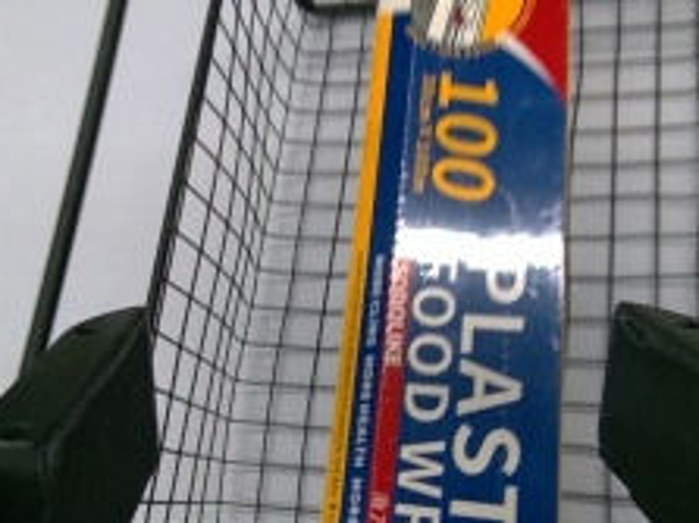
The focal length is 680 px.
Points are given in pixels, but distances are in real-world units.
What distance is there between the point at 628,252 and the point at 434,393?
0.10 m

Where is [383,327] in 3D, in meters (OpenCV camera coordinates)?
(0.008, 0.016, 0.160)

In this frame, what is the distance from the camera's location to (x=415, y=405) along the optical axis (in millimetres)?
152

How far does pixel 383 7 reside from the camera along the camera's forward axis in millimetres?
196

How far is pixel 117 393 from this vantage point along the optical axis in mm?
81

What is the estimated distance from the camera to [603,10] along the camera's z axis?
0.25 metres

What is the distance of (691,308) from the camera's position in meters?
0.20

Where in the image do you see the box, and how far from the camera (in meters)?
(474, 314), 0.157 meters

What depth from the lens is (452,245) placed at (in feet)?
0.54

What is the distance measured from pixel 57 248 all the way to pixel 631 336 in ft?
0.31

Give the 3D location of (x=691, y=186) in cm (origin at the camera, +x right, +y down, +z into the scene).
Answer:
(10.7, -2.3, 21.9)

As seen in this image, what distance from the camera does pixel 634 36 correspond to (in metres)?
0.24

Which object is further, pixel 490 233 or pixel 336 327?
pixel 336 327

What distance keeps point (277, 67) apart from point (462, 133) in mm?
127

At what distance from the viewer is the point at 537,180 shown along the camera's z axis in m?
0.17

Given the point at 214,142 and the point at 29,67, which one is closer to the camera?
the point at 214,142

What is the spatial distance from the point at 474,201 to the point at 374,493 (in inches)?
2.85

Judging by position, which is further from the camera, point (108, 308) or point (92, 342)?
point (108, 308)
